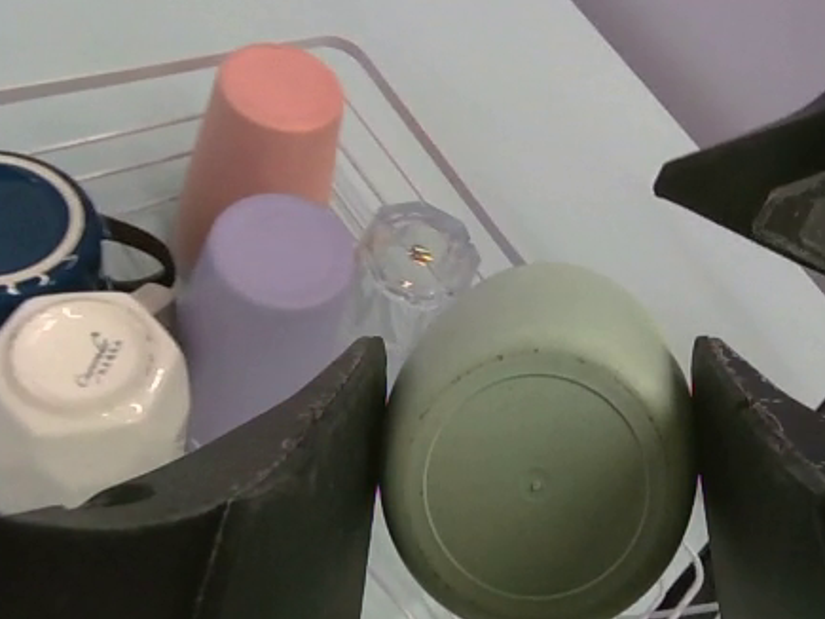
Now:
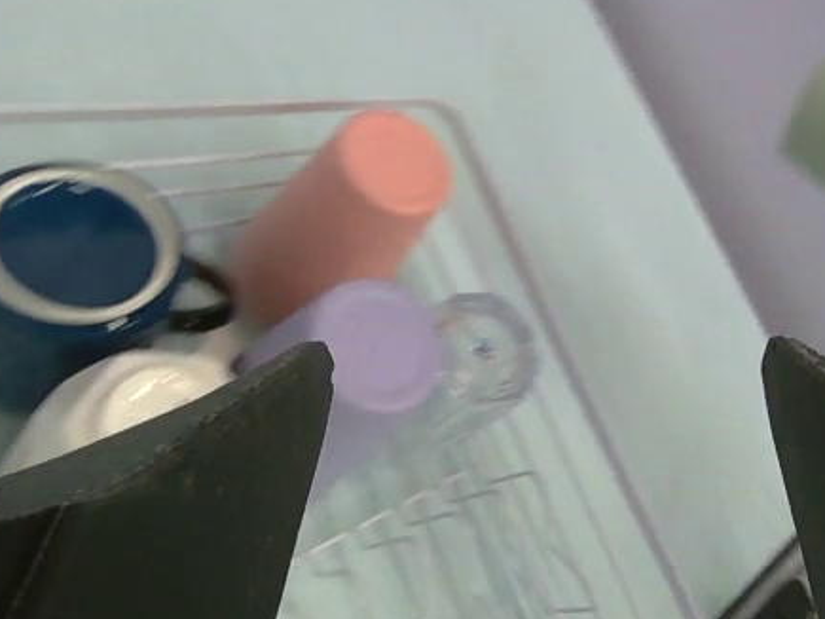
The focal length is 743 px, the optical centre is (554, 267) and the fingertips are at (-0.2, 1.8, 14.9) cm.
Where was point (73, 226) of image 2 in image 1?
out of view
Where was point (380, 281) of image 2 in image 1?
[282, 194]
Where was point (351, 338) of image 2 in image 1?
[257, 248]
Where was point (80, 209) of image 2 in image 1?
out of view
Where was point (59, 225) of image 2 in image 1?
out of view
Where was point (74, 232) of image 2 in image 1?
out of view
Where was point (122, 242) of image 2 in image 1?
[27, 208]
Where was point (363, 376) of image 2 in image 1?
[274, 279]
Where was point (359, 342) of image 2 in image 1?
[266, 251]
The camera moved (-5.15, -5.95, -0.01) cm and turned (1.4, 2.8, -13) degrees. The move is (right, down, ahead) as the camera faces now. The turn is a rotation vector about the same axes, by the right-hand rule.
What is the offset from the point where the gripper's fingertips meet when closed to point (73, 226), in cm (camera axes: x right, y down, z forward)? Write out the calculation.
In image 1: out of view, so can't triangulate
Depth ≈ 30.2 cm
Right of the camera ≈ -19.8 cm
Down from the camera ≈ -1.7 cm
From the fingertips = (right, down, depth) − fingertips = (-19.8, -1.7, 30.2) − (-0.2, 1.8, 14.9) = (-19.6, -3.5, 15.3) cm
Is that point where the fingertips would close? no
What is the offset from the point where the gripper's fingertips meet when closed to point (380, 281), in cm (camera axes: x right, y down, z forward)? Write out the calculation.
In image 1: (282, 194)
Lens distortion: small
Without the rotation = (282, 194) rotated by (-1.4, -2.8, 13) degrees = (263, 147)
Disparity in y = 147 − 281 = -134 px
Pixels from centre = 147 − 267 = -120 px
Depth = (focal length × move down − pixels from centre × move ahead) / disparity = (743 × (-5.95) − (-120) × (-0.01)) / (-134) = (-4420.85 − 1.2) / (-134) = -4422.05 / (-134) = 33.0 cm
Right of the camera = (x − centre x) × depth / focal length = (380 − 554) × 33.0 / 743 = -7.7 cm
Down from the camera = (y − centre y) × depth / focal length = (281 − 267) × 33.0 / 743 = 0.6 cm
From the fingertips = (right, down, depth) − fingertips = (-7.7, 0.6, 33.0) − (-0.2, 1.8, 14.9) = (-7.5, -1.2, 18.1) cm
Is that point where the fingertips would close? no
